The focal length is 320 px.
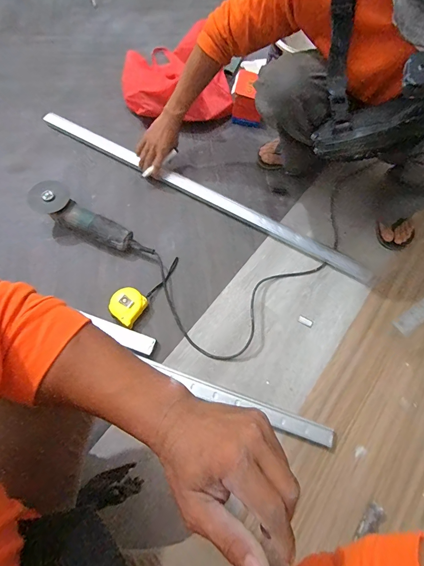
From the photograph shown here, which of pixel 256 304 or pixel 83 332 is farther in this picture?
pixel 256 304

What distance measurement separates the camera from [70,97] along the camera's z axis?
1116mm

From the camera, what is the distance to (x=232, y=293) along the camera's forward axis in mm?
823

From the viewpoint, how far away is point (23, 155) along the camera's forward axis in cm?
95.1

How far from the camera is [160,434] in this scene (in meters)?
0.288

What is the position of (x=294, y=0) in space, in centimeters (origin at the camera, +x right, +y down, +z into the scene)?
(14.7, -50.2, 54.6)

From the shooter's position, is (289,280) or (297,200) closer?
(289,280)

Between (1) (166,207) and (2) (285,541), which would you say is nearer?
(2) (285,541)

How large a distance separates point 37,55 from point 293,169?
1.031 m

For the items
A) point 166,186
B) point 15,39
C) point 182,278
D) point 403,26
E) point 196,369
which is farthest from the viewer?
point 15,39

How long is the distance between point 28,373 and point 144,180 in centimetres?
72.3

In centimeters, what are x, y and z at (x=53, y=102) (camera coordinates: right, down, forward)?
(-54.8, -62.4, 109.1)

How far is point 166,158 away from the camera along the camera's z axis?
87.9cm

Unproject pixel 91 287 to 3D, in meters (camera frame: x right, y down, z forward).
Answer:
(-0.316, 0.009, 0.852)

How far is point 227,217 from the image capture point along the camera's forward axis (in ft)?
2.957

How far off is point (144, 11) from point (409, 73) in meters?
1.272

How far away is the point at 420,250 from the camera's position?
88.9 cm

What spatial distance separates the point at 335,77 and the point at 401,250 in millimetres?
519

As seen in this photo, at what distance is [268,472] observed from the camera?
255mm

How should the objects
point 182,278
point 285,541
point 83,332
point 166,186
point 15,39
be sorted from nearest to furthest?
point 285,541, point 83,332, point 182,278, point 166,186, point 15,39

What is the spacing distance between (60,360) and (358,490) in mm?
675

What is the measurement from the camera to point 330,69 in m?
0.580

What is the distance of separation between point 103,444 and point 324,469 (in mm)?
460
